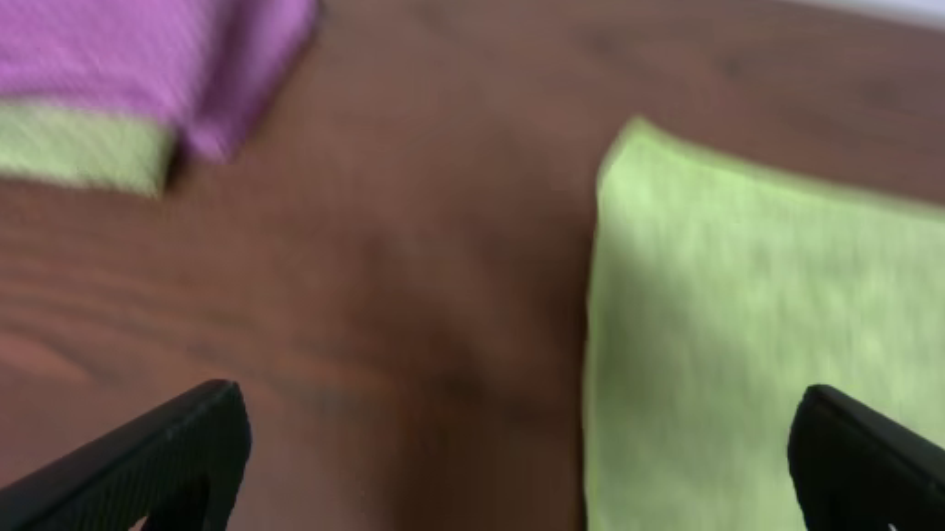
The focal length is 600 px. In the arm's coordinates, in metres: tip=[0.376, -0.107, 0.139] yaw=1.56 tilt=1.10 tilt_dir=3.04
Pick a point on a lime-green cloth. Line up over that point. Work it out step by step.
Lime-green cloth: at (30, 140)
Where the gripper would land: below the image
Offset right in the image ≈ -0.178 m
Offset up in the image ≈ 0.131 m
Image right, in the arm's axes = (cos(yaw), sin(yaw)) = (cos(1.56), sin(1.56)) = (0.011, 1.000)
Image up, in the arm's axes = (-sin(yaw), cos(yaw)) = (-1.000, 0.011)
Move = offset right · image right + offset up · image up = -0.178 · (0.011, 1.000) + 0.131 · (-1.000, 0.011) = (-0.133, -0.177) m
New position = tip + move = (0.376, -0.107) + (-0.133, -0.177) = (0.243, -0.284) m
Distance to move = √((-0.133)² + (-0.177)²) = 0.221 m
Already lined up (within 0.02 m)? 0.221 ≥ 0.02, so no
